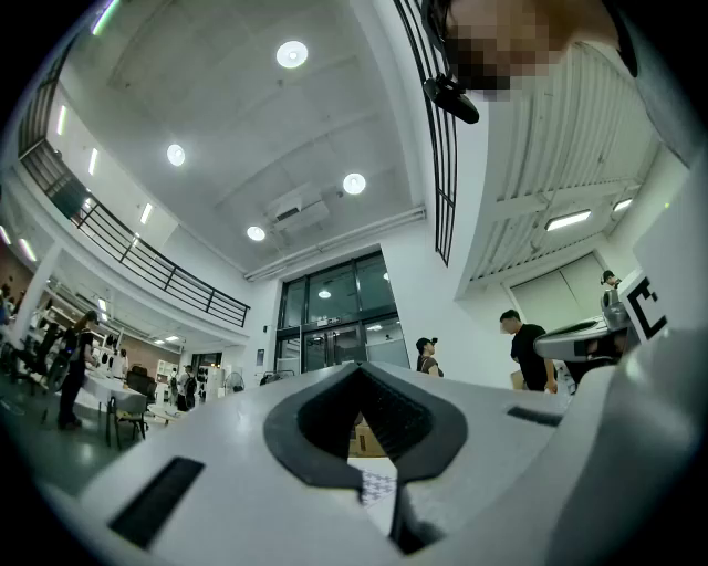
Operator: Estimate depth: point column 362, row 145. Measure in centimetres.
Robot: 321
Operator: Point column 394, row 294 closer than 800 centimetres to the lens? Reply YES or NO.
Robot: YES.
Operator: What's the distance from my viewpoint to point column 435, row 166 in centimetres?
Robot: 222
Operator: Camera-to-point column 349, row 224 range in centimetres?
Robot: 496
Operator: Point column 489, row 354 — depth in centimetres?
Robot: 251
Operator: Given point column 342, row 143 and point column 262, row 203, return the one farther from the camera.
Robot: point column 262, row 203
